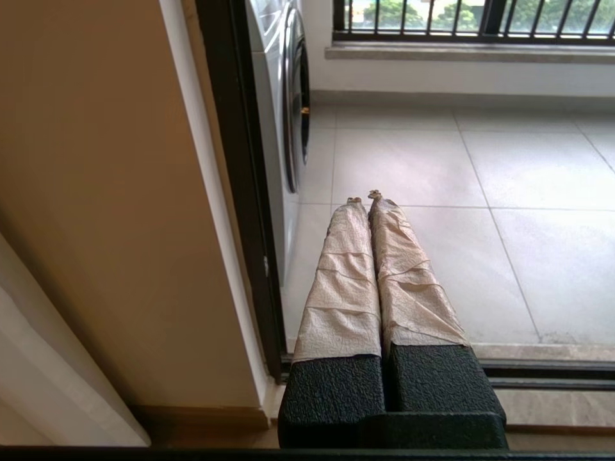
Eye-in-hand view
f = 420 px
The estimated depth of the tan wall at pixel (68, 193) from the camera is 21.0 inches.
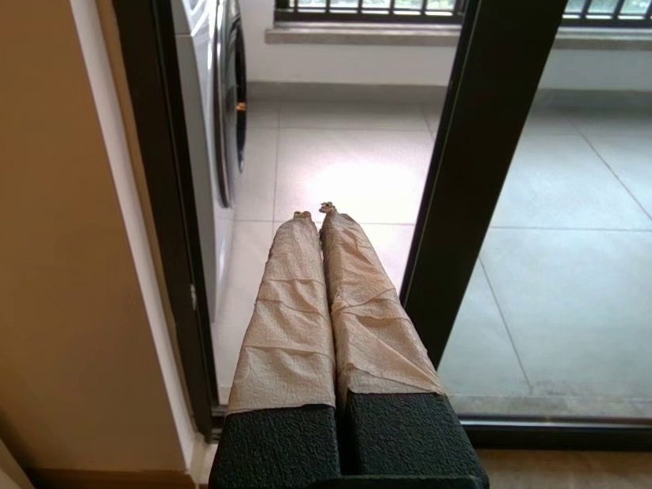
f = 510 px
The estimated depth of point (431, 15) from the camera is 82.3 inches.
